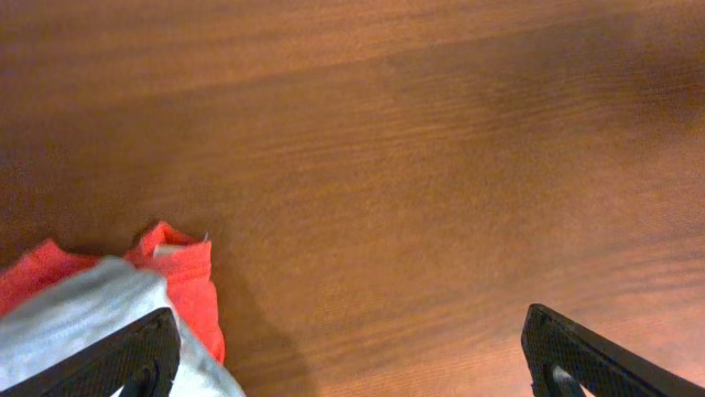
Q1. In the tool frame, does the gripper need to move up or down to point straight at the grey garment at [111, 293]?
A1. down

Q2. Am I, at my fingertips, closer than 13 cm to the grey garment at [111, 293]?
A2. no

